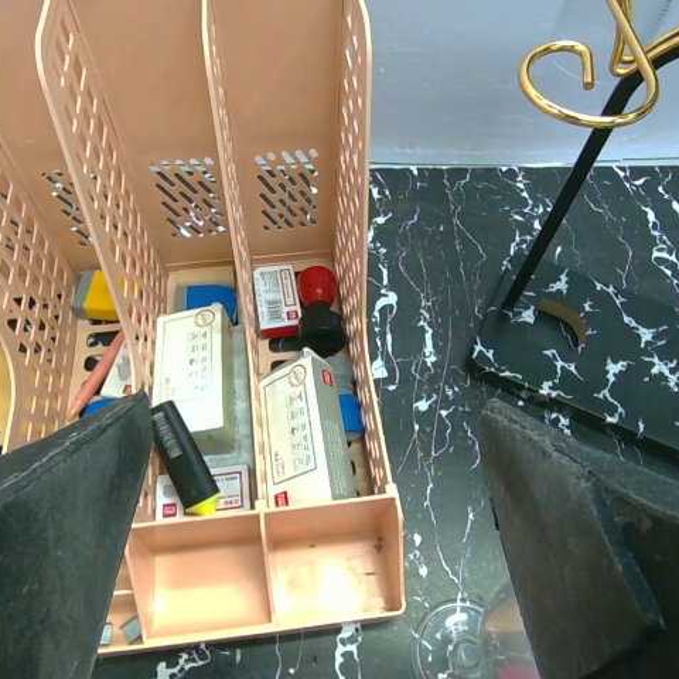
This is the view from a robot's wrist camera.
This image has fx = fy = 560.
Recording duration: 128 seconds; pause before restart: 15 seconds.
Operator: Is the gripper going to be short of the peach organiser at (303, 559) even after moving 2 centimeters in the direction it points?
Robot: Yep.
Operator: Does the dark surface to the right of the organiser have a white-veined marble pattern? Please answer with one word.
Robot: Yes
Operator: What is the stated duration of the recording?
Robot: The stated recording duration is 128 seconds.
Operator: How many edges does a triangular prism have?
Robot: Nine edges
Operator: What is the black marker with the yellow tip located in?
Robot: The marker is in a compartment of the peach plastic organiser.
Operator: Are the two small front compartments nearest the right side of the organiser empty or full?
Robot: Essentially empty
